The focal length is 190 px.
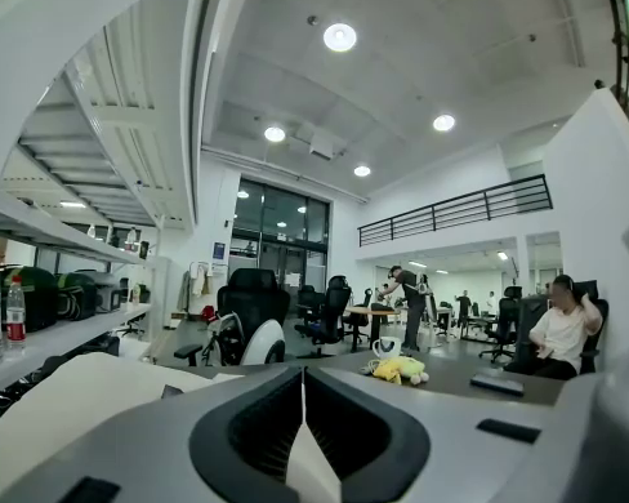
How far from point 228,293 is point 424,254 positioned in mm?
5671

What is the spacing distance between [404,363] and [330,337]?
1.737 meters

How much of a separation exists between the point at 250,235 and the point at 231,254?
0.839 metres

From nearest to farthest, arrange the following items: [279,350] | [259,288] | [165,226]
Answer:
1. [279,350]
2. [259,288]
3. [165,226]

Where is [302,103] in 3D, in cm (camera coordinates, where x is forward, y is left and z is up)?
(451.2, 26.3, 388.4)

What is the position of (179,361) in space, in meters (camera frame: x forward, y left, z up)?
(1.931, 1.740, -1.403)

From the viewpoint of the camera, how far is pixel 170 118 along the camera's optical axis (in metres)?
1.283

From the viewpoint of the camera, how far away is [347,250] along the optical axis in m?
6.959

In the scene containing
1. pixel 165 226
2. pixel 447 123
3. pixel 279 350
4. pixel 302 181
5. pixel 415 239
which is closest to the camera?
pixel 279 350

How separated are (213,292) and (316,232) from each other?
392.6 cm

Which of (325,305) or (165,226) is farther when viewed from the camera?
(165,226)

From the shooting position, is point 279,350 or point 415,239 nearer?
point 279,350

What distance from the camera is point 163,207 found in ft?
11.613

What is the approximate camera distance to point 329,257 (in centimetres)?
659.8

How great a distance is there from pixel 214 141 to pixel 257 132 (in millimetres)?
1285

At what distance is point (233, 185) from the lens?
542.3 cm

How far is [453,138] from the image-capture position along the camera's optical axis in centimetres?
462.7

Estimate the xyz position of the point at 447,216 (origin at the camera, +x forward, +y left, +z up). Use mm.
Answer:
(4743, -3588, 1013)

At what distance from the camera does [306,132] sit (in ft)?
17.006

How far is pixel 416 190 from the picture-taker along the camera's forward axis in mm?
5744

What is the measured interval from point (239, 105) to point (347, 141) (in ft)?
10.698

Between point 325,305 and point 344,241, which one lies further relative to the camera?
point 344,241

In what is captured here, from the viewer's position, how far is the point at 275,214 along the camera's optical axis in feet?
20.459
